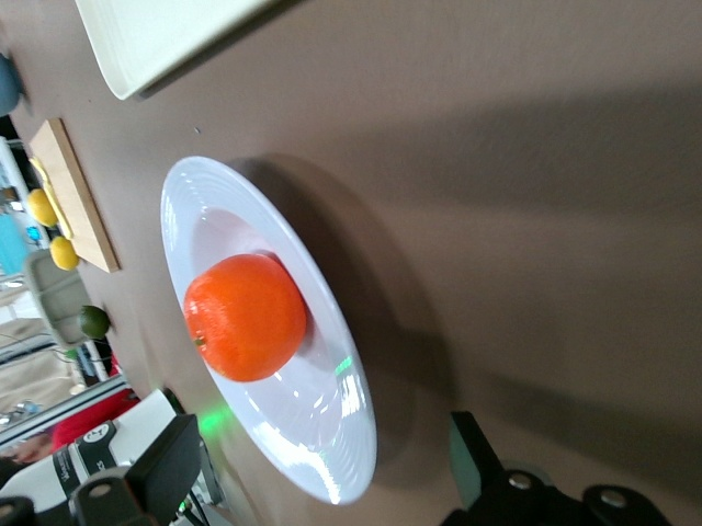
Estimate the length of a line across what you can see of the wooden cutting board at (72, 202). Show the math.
Real size ~ 23.7 cm
Edge pixels: (41, 125), (100, 268)
Size in the image = sqrt((100 - 41)**2 + (268 - 125)**2) = 155 px
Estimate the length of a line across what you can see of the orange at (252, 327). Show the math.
Real size ~ 6.7 cm
Edge pixels: (216, 264), (276, 369)
Size in the image = sqrt((276 - 216)**2 + (369 - 264)**2) = 121 px
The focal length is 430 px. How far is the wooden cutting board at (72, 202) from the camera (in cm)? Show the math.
Depth = focal length * real size / size in the image = 430 * 23.7 / 155 = 65.7 cm
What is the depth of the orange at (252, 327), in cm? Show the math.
Depth = focal length * real size / size in the image = 430 * 6.7 / 121 = 23.8 cm
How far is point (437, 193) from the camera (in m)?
0.16
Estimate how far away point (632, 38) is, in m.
0.10
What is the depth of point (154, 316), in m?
0.60
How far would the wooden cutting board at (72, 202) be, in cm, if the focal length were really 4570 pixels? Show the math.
Depth = focal length * real size / size in the image = 4570 * 23.7 / 155 = 698.8 cm
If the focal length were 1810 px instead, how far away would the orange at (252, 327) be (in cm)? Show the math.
Depth = focal length * real size / size in the image = 1810 * 6.7 / 121 = 100.2 cm
